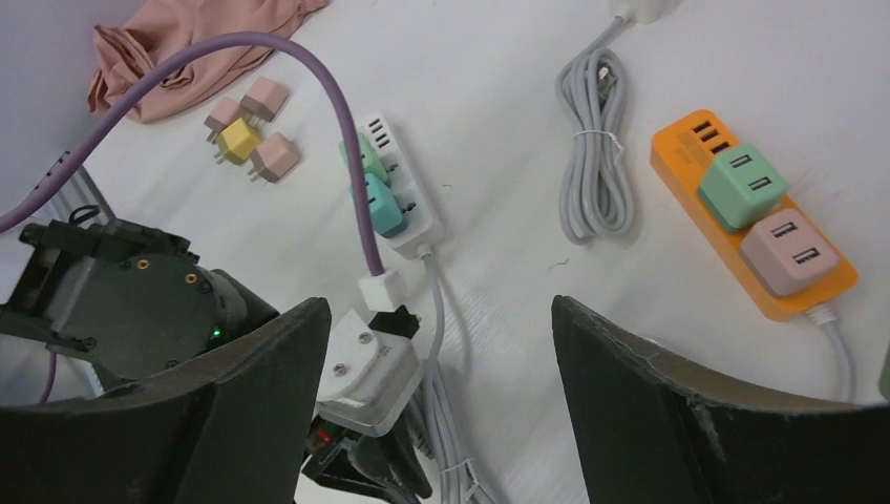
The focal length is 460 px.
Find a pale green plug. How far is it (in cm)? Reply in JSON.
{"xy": [743, 186], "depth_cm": 26.8}
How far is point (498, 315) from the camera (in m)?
0.383
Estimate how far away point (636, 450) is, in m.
0.085
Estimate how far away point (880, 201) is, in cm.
30.7
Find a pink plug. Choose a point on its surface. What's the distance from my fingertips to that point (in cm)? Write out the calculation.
Where the fingertips would meet: at (437, 304), depth ≈ 15.0 cm
Pink plug: at (787, 252), depth ≈ 25.1 cm
Forward = object depth - fingertip depth = 25.1 - 15.0 = 10.1 cm
Right of the fingertips ≈ 19.5 cm
Down from the fingertips ≈ -1.7 cm
Straight-line distance = √(forward² + right² + down²) = √(10.1² + 19.5² + (-1.7)²) = 22.0 cm
